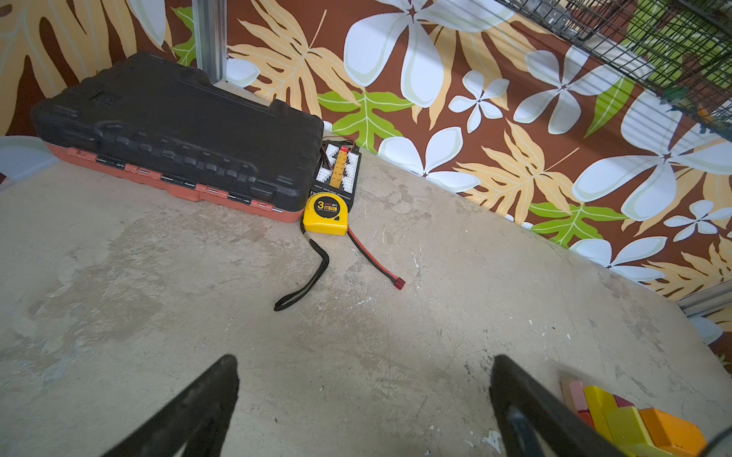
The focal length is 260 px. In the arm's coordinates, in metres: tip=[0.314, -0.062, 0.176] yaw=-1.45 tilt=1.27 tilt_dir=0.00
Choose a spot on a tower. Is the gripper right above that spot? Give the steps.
Tower: at (634, 419)
Where the gripper would land: (285, 441)
Offset right in the image ≈ 0.325 m
Offset up in the image ≈ 0.018 m
Image right, in the arm's axes = (cos(yaw), sin(yaw)) = (cos(-1.45), sin(-1.45)) = (0.121, -0.993)
Image up, in the arm's axes = (-sin(yaw), cos(yaw)) = (0.993, 0.121)
Move = offset right * image right + offset up * image up = 0.325 * (0.121, -0.993) + 0.018 * (0.993, 0.121) = (0.057, -0.321) m
New position = tip + move = (0.314, -0.062) + (0.057, -0.321) = (0.371, -0.383) m
Distance to move = sqrt(0.057^2 + (-0.321)^2) = 0.326 m
Lined up (within 0.02 m)? 0.326 >= 0.02, so no
